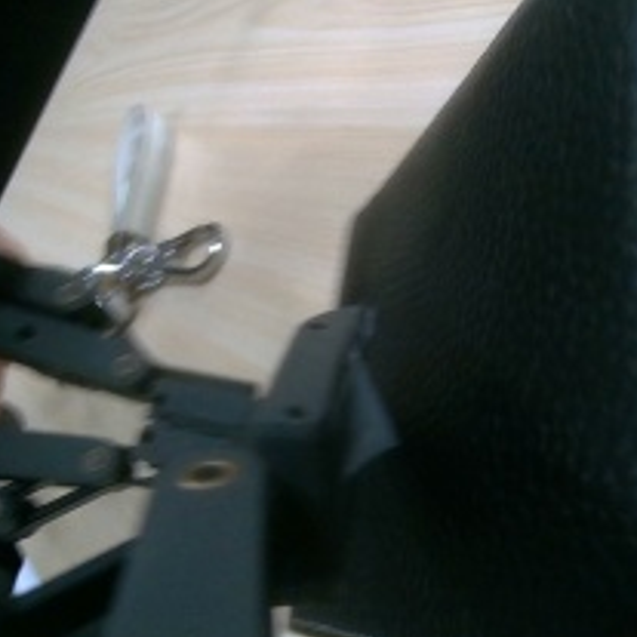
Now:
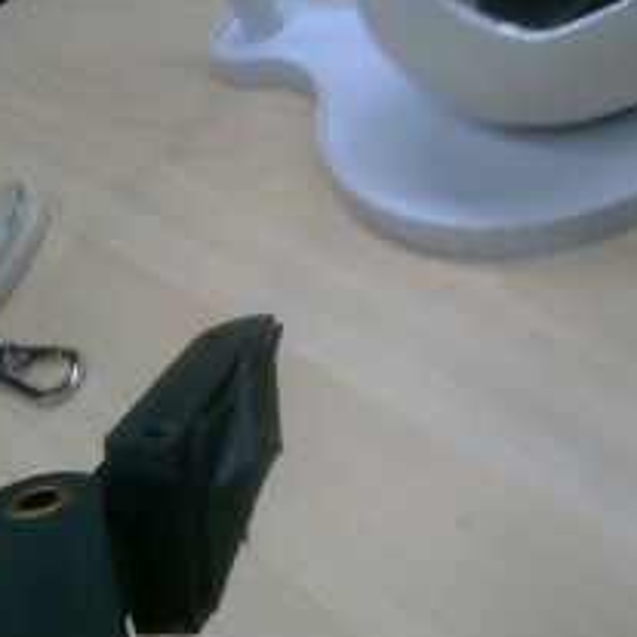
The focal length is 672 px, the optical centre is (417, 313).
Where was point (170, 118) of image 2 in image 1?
out of view
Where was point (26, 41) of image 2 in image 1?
[127, 3]
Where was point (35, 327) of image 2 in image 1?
[183, 222]
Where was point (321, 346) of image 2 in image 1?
[433, 108]
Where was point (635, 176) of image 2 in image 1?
out of view
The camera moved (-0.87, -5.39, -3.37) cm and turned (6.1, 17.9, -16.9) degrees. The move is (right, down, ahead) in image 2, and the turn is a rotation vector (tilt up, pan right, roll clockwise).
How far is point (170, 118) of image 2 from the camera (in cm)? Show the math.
Match in image 1: out of view, so can't triangulate
Estimated depth: about 32.9 cm
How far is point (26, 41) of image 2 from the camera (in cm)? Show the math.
Match in image 1: (127, 3)
Lens distortion: small
Without the rotation = (127, 3) rotated by (-6.1, -17.9, 16.9) degrees = (-25, -73)
Disparity in y = -73 - 41 = -114 px
Pixels from centre = -73 - 313 = -386 px
Depth = (focal length * move down - pixels from centre * move ahead) / disparity = (672 * (-5.39) - (-386) * (-3.37)) / (-114) = (-3622.08 - 1300.82) / (-114) = -4922.9 / (-114) = 43.2 cm
